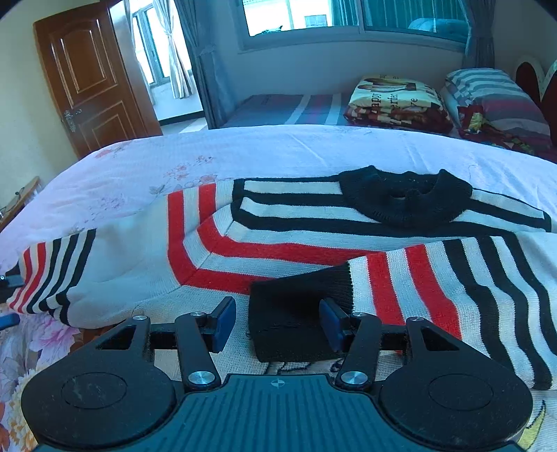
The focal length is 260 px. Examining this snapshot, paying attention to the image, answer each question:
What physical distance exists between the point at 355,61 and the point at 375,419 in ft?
6.023

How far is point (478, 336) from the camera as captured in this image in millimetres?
122

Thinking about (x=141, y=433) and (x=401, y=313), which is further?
(x=401, y=313)

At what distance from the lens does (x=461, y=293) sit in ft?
0.488

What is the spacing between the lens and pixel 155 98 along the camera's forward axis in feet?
10.756

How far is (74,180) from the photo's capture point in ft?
1.595

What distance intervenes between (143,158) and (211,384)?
1.759 ft

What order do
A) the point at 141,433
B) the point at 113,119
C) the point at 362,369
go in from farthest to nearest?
the point at 113,119, the point at 362,369, the point at 141,433

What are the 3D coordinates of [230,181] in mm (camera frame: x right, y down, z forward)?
(-58, -70, 308)

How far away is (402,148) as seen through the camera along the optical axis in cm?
33.5

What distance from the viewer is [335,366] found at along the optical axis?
0.147 m

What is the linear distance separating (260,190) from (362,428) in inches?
10.73

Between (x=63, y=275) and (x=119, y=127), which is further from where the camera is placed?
(x=119, y=127)

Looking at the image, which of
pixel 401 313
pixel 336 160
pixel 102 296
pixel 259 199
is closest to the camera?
pixel 401 313

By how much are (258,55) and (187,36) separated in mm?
549

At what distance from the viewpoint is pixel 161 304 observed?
19.1cm

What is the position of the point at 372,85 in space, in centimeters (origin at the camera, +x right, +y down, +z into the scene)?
(50.9, -83.8, 117.2)

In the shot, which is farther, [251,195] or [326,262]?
[251,195]

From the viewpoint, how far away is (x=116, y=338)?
0.233 ft

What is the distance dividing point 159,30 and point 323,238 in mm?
4300

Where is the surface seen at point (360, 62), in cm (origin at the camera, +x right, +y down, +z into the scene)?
(52.9, -114.5, 134.9)

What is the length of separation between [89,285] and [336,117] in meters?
1.251

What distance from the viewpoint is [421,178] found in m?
0.267
